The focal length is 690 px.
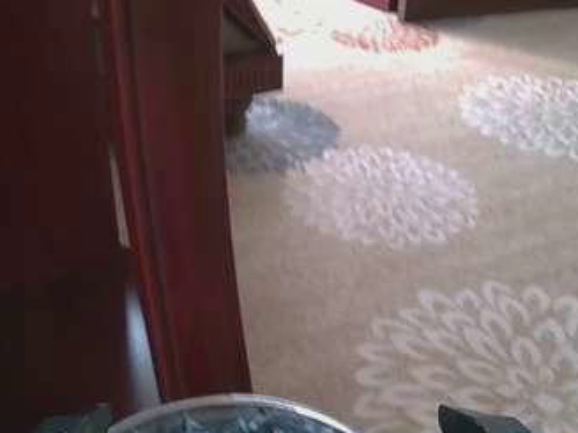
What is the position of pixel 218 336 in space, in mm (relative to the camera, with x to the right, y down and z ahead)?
(-53, 90, 510)

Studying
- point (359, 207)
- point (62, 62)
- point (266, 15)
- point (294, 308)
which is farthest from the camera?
point (266, 15)

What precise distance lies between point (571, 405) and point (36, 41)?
0.709 metres

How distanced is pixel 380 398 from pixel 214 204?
1.322ft

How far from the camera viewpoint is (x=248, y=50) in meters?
1.266

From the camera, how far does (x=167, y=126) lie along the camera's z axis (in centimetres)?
43.6

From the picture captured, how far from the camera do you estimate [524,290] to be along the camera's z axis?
3.142 ft

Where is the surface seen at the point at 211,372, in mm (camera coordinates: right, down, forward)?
(-59, 118, 514)

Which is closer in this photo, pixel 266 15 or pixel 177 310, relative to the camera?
pixel 177 310

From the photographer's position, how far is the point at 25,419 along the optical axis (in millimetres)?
650

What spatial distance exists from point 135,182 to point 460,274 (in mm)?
647

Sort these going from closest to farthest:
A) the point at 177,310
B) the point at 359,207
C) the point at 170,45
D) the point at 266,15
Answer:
the point at 170,45 < the point at 177,310 < the point at 359,207 < the point at 266,15

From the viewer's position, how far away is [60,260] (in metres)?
0.847

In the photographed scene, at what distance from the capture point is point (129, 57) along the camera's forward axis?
407 mm

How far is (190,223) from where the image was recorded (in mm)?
474

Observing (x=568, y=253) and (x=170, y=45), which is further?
(x=568, y=253)

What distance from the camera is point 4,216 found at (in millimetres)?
785

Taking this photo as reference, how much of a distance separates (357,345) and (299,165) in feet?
1.588

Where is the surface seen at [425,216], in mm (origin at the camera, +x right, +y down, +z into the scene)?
(215, 1, 1118)

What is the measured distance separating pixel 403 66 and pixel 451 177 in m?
0.561

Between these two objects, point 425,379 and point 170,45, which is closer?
point 170,45

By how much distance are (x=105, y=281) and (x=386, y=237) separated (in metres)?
0.436

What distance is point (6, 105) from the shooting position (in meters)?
0.734
